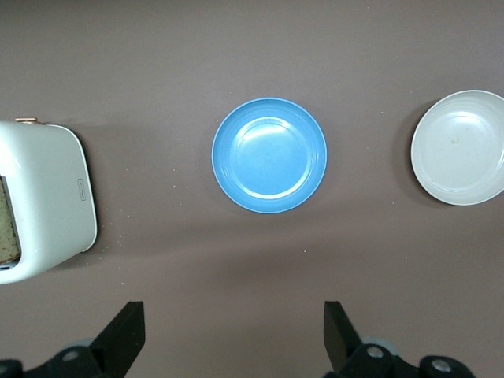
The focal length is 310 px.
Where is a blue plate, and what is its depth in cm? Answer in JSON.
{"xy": [268, 150], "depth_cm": 54.2}
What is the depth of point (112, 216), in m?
0.566
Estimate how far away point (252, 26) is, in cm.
52.2
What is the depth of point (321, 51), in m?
0.527
